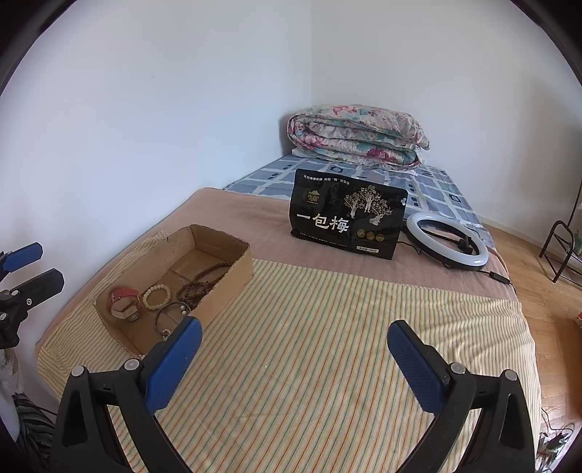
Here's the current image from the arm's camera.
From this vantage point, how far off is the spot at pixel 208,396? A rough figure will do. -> 0.23 m
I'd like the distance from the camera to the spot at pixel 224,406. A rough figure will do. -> 0.22 m
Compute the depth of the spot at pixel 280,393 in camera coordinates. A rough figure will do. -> 0.23 m
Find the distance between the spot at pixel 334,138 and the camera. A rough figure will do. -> 1.04 m
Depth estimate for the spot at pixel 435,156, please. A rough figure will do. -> 1.23 m
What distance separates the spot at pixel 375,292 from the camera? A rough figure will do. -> 0.36 m
